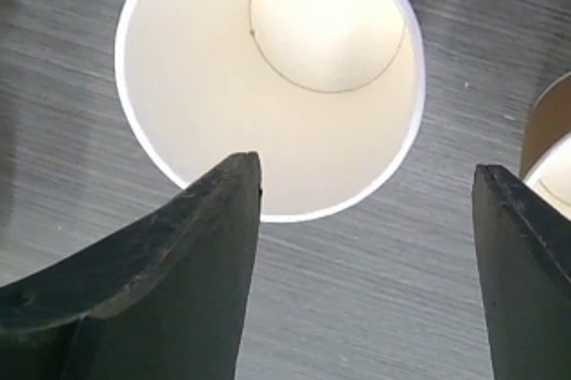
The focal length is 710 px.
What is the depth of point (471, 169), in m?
0.293
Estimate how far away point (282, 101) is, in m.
0.271
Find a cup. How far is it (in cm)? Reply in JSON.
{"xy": [268, 38], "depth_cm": 28.2}
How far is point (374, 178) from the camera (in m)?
0.195
